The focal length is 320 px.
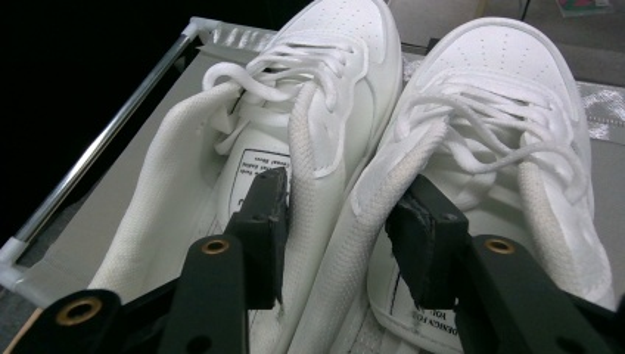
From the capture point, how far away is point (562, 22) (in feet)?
3.382

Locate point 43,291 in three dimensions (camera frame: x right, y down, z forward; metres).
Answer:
(-0.173, 0.073, 0.205)

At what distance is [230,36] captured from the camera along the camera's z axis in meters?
0.295

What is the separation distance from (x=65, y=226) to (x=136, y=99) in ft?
0.382

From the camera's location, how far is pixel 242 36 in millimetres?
292

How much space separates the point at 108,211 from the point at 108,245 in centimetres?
2.8

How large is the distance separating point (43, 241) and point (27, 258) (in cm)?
1.5

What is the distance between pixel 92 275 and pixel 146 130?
0.119 meters

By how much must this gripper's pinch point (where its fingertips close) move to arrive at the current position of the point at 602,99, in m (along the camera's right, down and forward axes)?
(0.180, -0.059, 0.094)

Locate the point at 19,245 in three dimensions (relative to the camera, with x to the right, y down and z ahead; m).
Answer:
(-0.208, 0.048, 0.227)

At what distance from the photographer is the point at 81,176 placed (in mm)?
252

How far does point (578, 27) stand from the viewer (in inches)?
40.03

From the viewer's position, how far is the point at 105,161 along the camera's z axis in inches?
10.52

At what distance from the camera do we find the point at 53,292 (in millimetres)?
204

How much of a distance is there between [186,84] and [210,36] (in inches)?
2.25

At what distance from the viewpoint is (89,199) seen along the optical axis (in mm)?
243

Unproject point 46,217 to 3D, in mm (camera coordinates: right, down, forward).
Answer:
(-197, 30, 236)

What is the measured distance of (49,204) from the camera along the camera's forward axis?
0.239 meters

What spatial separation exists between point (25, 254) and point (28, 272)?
0.076ft
